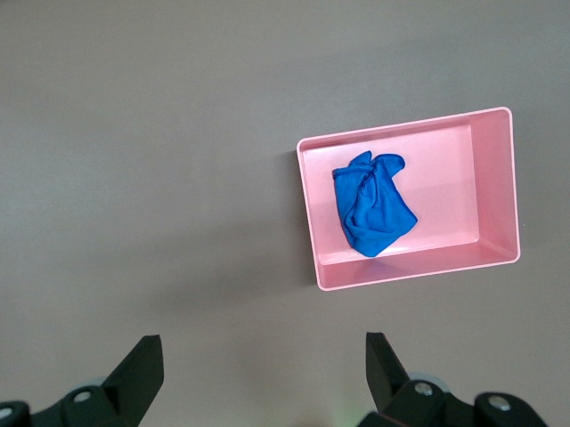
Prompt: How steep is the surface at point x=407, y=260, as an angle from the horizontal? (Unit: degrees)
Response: around 85°

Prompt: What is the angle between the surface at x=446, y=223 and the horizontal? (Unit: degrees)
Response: around 0°

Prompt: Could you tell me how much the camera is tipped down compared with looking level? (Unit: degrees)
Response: around 81°

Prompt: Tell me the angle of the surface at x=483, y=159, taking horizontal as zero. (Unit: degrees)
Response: around 84°

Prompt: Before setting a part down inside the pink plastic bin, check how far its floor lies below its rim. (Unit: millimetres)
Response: around 93 millimeters

